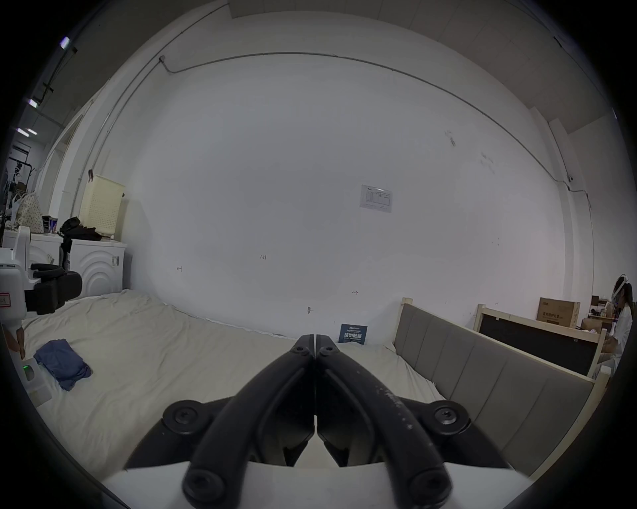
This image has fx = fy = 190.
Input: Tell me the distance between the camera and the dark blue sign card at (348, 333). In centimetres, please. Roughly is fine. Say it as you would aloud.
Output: One hundred fifteen centimetres
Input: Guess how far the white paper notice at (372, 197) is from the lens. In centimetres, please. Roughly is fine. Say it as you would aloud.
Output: One hundred twenty centimetres
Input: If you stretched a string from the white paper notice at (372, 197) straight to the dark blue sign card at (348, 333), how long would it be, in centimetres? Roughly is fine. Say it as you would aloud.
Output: Ninety-one centimetres
